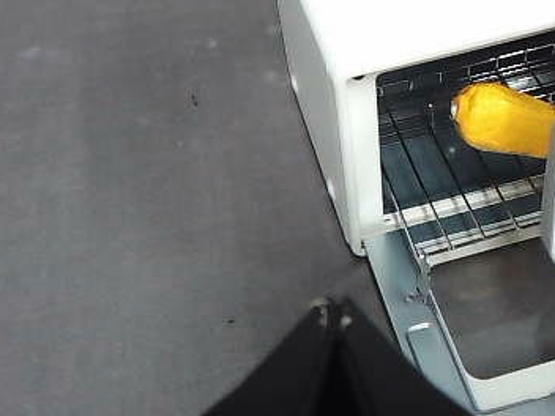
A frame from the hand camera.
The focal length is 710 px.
Q1. Please tell me whether the spot at (513, 257) or the spot at (353, 331) is farther from the camera. Use a full sentence.
A1. Comparing the spot at (513, 257) with the spot at (353, 331), the object at greater depth is the spot at (513, 257).

Q2. Is the spot at (434, 295) further away from the camera than the spot at (171, 122)?
A2. no

Q3. Does the spot at (294, 87) fall at a range of less than 50 centimetres from the camera?
A3. no

Q4. What depth does the camera see the spot at (301, 178) at? Give it in centimetres. Use a full sentence.
A4. From the look of it, the spot at (301, 178) is 59 centimetres from the camera.

Q5. Distance, the spot at (294, 87) to the spot at (301, 178)? Give it in centimetres. Use a full sentence.
A5. The distance separating the spot at (294, 87) and the spot at (301, 178) is roughly 11 centimetres.

Q6. From the camera, how far is the spot at (186, 287)? Give it in centimetres. Use a full sentence.
A6. Measured from the camera, the spot at (186, 287) is 54 centimetres away.

Q7. Using depth, how far is the spot at (513, 257) from the spot at (353, 331)? Give it in centimetres. Use a full sentence.
A7. Measured in 3D, the distance from the spot at (513, 257) to the spot at (353, 331) is 44 centimetres.

